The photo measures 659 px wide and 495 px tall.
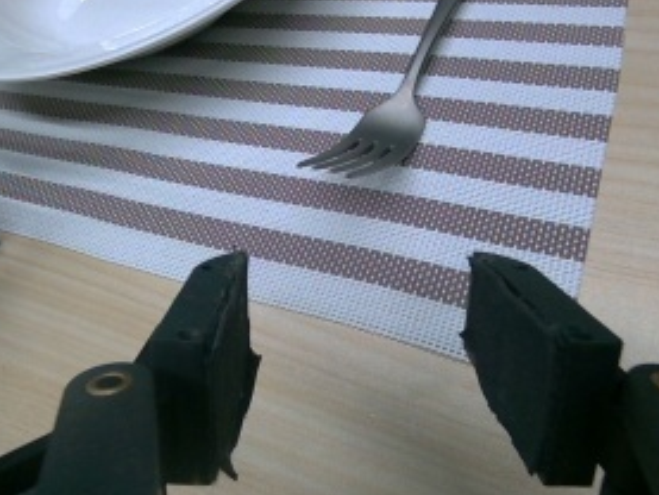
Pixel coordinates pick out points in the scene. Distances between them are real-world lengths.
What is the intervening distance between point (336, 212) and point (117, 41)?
106 mm

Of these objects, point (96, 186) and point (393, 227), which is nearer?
point (393, 227)

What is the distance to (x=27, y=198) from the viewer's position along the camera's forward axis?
0.206 meters

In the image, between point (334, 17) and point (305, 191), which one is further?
point (334, 17)

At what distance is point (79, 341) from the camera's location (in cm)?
16.4

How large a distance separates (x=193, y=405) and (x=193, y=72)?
19.2 cm

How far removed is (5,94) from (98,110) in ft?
0.211

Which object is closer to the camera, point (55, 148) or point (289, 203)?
point (289, 203)

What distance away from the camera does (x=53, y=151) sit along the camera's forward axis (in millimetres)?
219

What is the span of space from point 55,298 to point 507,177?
15.6 centimetres

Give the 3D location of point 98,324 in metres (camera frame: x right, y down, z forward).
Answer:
(-0.075, 0.025, 0.166)

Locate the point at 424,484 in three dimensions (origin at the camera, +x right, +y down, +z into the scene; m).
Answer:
(0.023, 0.056, 0.122)

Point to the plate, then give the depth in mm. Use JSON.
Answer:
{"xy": [70, 13], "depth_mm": 267}

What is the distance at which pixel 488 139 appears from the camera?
0.174m

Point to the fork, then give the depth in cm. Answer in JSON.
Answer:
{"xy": [393, 120], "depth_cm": 18.5}

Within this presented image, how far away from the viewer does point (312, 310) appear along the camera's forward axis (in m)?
0.153

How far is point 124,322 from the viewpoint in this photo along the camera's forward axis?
164mm

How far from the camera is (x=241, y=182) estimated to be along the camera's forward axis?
0.187 metres

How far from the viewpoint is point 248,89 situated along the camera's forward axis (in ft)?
0.703
